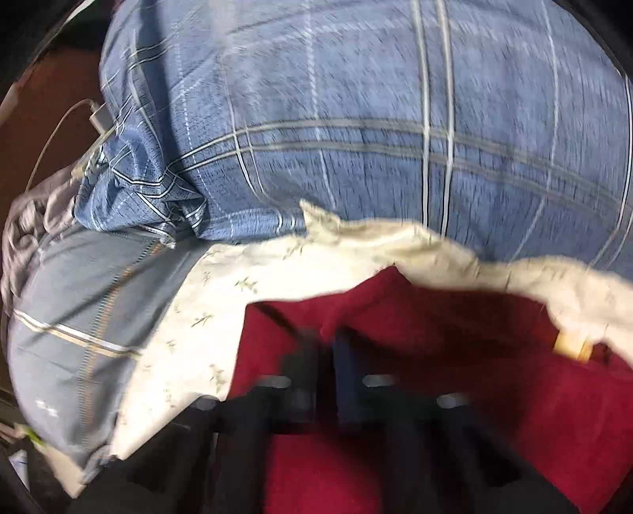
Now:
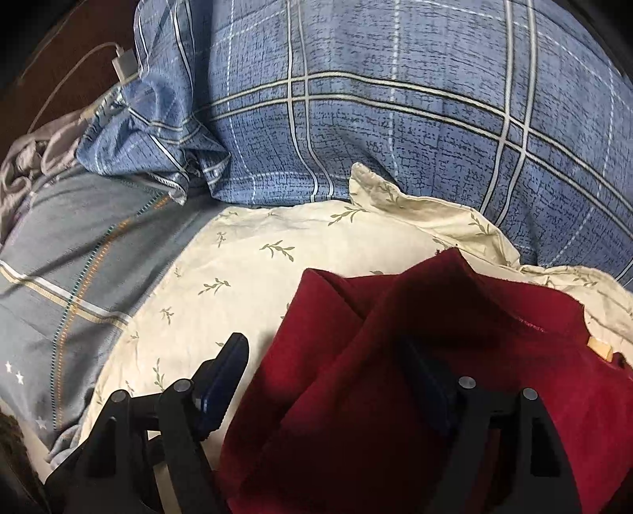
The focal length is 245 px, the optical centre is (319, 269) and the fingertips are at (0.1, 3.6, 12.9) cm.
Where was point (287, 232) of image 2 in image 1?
[254, 267]
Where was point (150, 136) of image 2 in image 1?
[135, 192]
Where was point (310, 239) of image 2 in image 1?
[271, 273]
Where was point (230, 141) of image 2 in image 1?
[203, 188]
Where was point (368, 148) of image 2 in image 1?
[304, 188]
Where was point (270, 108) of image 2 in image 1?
[225, 160]
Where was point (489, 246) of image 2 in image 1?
[439, 254]
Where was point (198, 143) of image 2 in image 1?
[175, 196]
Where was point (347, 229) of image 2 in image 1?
[300, 261]
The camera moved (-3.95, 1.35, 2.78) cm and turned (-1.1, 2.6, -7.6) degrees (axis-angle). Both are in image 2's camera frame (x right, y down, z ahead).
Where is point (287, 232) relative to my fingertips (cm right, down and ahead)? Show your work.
Same point in image 1: (254, 267)
Lens distortion: small
Without the rotation = (254, 267) rotated by (1.1, -2.6, 7.6) degrees = (243, 253)
Disparity in x = 243 - 287 = -44 px
Pixels from centre = 243 - 319 = -76 px
Depth = (focal length * move right - pixels from centre * move ahead) / disparity = (245 * (-3.95) - (-76) * 2.78) / (-44) = (-967.75 - (-211.28)) / (-44) = -756.47 / (-44) = 17.2 cm
Right of the camera = (x - centre x) * depth / focal length = (287 - 319) * 17.2 / 245 = -2.2 cm
Down from the camera = (y - centre y) * depth / focal length = (232 - 269) * 17.2 / 245 = -2.6 cm
Offset = (right, down, depth) - fingertips = (-2.2, -2.6, 17.2) - (0.1, 3.6, 12.9) = (-2.3, -6.2, 4.3) cm
Would the fingertips close on that exact spot? no
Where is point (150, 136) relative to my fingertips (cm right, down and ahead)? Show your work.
Same point in image 1: (135, 192)
Lens distortion: too large to triangulate
Depth by eye: about 18.2 cm
Right of the camera: about -17.7 cm
Down from the camera: about -13.9 cm
Offset = (right, down, depth) - fingertips = (-17.7, -13.9, 18.2) - (0.1, 3.6, 12.9) = (-17.8, -17.5, 5.3) cm
Would the fingertips close on that exact spot? no
